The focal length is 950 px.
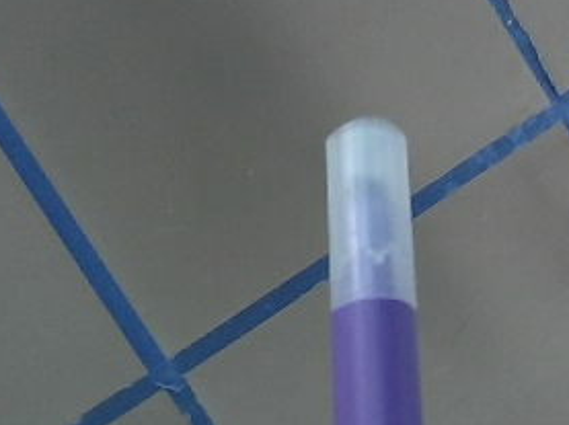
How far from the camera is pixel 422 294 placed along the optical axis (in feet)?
1.505

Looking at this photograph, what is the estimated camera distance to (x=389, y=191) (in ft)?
0.584

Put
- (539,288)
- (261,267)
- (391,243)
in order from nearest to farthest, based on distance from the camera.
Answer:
(391,243), (261,267), (539,288)

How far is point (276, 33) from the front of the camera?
1.515 feet

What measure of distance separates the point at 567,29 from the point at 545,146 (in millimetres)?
65

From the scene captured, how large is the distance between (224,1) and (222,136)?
0.065 meters

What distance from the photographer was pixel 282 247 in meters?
0.446

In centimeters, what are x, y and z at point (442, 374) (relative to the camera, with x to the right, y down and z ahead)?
(7.7, 7.9, 45.5)

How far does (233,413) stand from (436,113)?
0.178 meters

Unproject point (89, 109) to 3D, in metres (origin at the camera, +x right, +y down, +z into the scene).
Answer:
(-0.088, -0.046, 0.435)

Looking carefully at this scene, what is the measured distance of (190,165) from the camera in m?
0.442

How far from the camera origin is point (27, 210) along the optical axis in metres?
0.422

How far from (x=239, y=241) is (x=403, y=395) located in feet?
0.942

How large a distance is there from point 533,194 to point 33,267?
0.246m

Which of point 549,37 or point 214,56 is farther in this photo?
point 549,37

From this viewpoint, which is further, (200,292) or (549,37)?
(549,37)

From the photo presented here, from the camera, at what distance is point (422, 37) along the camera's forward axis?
0.480 meters

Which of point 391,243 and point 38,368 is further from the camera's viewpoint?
point 38,368

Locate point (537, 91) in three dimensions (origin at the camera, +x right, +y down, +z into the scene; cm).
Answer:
(13.0, -6.2, 49.0)

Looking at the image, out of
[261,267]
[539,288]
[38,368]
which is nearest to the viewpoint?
[38,368]

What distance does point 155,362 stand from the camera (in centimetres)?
42.4

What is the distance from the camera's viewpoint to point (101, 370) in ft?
1.373

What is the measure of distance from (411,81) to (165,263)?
15.3 cm
